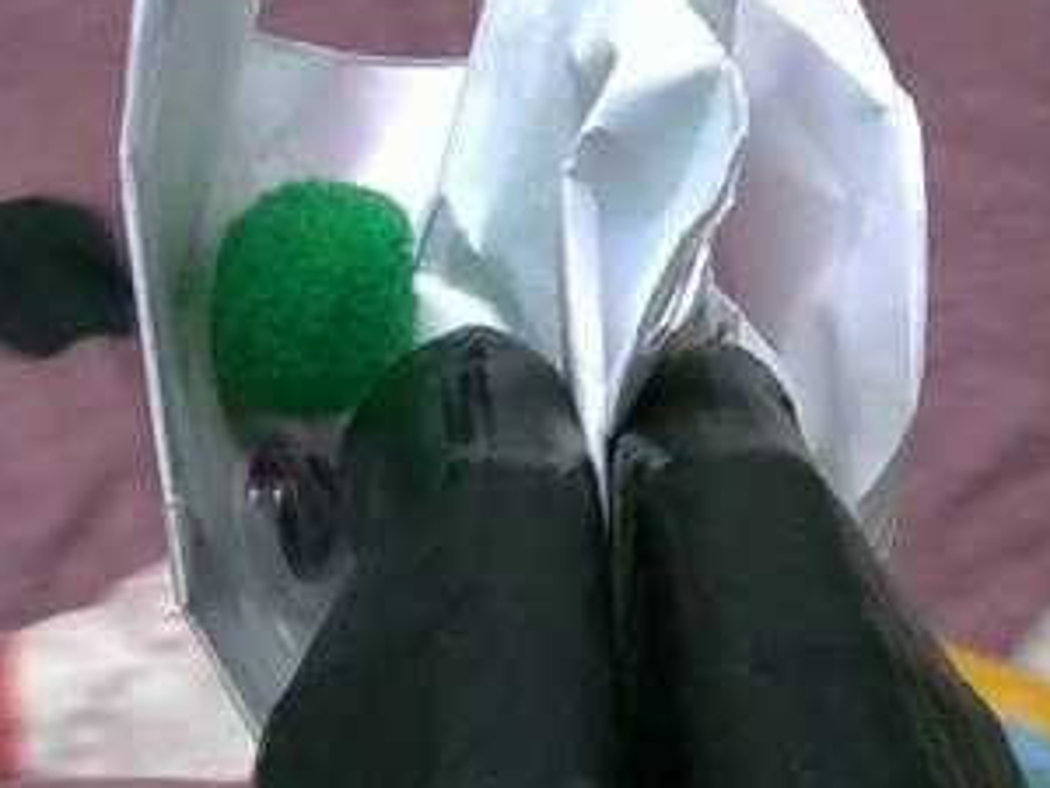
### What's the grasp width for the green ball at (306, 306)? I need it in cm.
1.5

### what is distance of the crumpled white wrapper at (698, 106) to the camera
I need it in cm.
8.8

